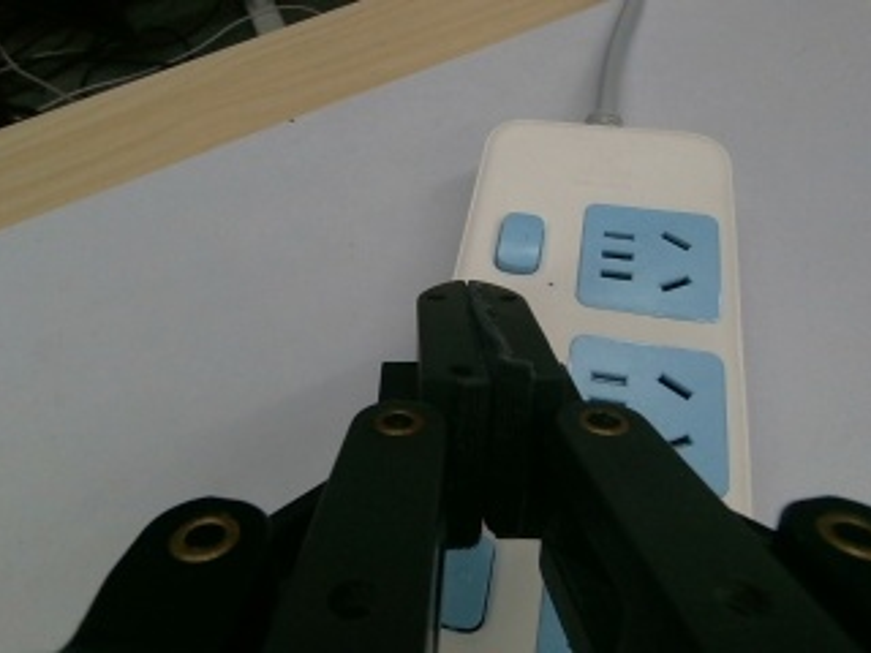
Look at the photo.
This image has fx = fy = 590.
- Let's figure out how wide the blue switch is.
- Approximately 1.2 centimetres.
- what's the real distance the blue switch at column 521, row 243 to the power strip at column 641, row 273
- It's about 3.1 centimetres.
- Say the depth of the power strip.
- 14.9 centimetres.
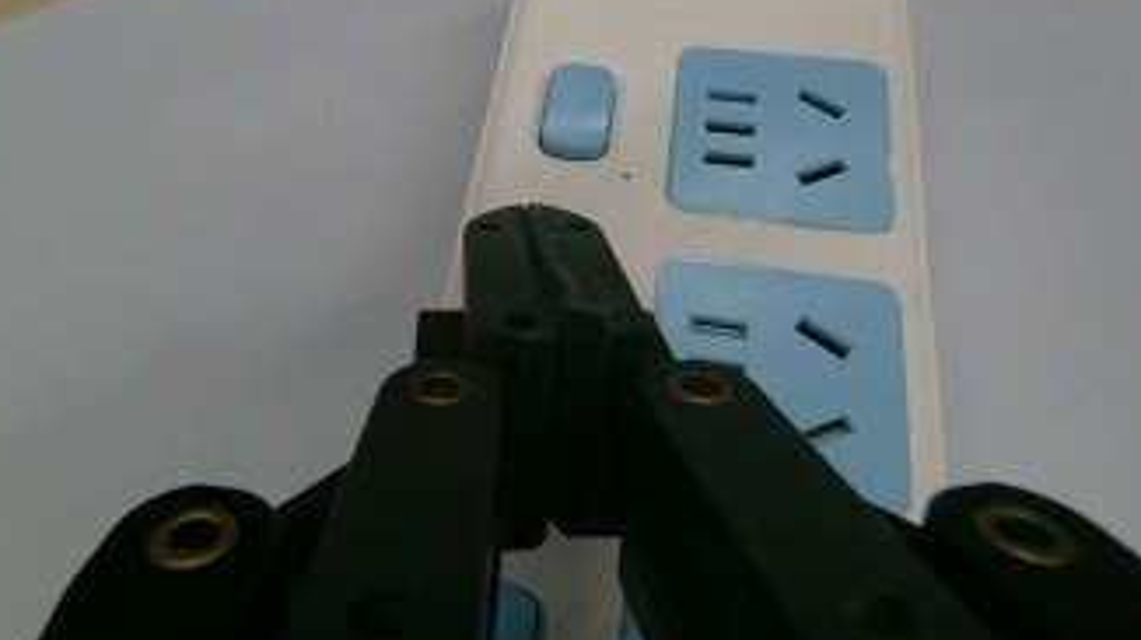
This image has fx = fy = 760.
- Say the depth of the blue switch.
- 12.9 centimetres.
